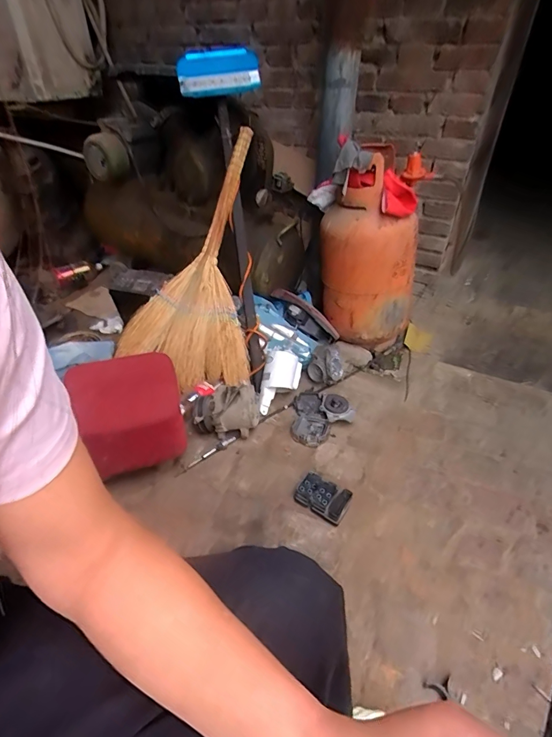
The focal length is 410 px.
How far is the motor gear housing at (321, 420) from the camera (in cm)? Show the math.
Edge pixels: (293, 420), (352, 420)
Actual span ≈ 16.9 cm
Apparent span = 352 - 293 = 59 px
Depth = focal length × actual span / apparent span = 410 × 16.9 / 59 = 117.4 cm
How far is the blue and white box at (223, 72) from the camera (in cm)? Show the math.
Edge pixels: (176, 76), (259, 68)
Actual span ≈ 25.0 cm
Apparent span = √((259 - 176)² + (76 - 68)²) = 83 px
Depth = focal length × actual span / apparent span = 410 × 25.0 / 83 = 123.5 cm
